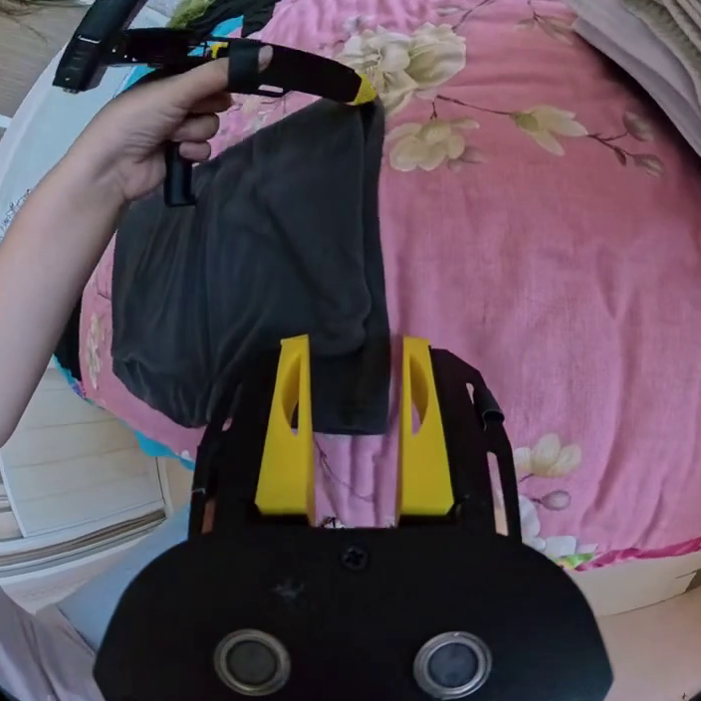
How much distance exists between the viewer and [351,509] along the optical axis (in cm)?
20.3

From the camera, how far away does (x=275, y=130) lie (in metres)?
0.23

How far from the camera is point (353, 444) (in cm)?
19.7

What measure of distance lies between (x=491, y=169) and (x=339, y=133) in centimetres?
13.0

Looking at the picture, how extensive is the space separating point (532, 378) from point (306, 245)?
0.18 meters

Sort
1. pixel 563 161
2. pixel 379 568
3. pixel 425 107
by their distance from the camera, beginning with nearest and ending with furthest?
pixel 379 568 → pixel 563 161 → pixel 425 107

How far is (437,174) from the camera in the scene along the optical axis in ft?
0.54

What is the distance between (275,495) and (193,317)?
0.27 metres

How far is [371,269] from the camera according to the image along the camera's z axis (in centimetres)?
18.9

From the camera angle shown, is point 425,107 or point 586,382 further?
point 425,107

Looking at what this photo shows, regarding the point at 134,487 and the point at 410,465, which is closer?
the point at 410,465

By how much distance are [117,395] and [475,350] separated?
551 mm

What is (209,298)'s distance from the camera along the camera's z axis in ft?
0.84

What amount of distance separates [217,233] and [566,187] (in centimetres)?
30.2

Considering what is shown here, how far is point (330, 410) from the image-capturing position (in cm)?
19.4

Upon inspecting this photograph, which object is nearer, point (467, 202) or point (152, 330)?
point (467, 202)

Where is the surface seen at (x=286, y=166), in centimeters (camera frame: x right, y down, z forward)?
(-5.9, -16.6, 21.7)

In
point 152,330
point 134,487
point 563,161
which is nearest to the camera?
point 563,161

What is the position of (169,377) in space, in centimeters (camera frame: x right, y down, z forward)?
(-21.4, 3.4, 29.2)

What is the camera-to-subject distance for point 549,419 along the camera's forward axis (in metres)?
0.14

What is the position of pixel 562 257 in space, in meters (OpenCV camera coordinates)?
(0.126, -0.054, 0.132)

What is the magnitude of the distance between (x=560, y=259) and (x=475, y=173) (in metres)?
0.08

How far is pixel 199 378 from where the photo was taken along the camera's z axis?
269 mm
